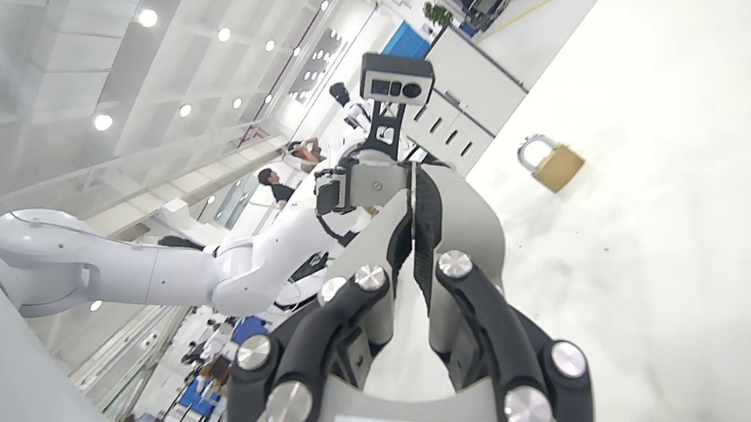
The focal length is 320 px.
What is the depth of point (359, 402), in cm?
6.5
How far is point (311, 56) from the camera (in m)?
6.002
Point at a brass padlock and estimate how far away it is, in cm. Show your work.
Position in the image: (554, 164)
Edges: (533, 178), (561, 143)
Apparent size = sqrt((561 - 533)^2 + (178 - 143)^2) = 45 px
Actual size: about 4.3 cm
Depth = focal length * actual size / apparent size = 320 * 4.3 / 45 = 30.6 cm
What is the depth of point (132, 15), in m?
2.980
